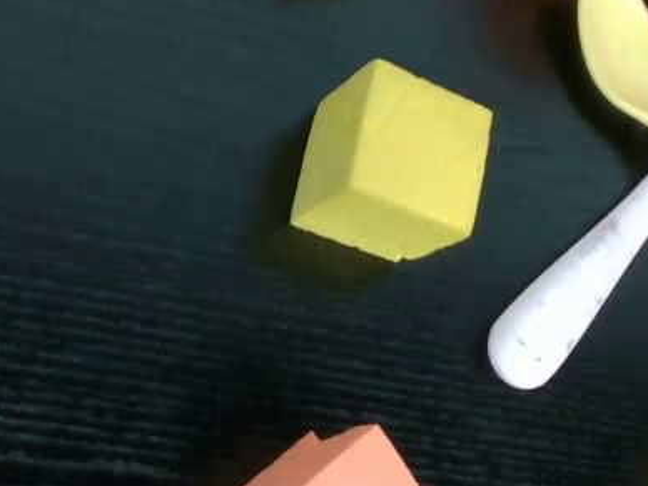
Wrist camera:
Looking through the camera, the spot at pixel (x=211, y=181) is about 272 mm away.
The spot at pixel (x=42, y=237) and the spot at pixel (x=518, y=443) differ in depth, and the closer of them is the spot at pixel (x=42, y=237).
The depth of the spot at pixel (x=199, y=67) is 279 mm.
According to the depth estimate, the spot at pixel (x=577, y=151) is 333 mm from the camera.
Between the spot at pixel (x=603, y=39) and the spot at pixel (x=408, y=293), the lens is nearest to the spot at pixel (x=408, y=293).
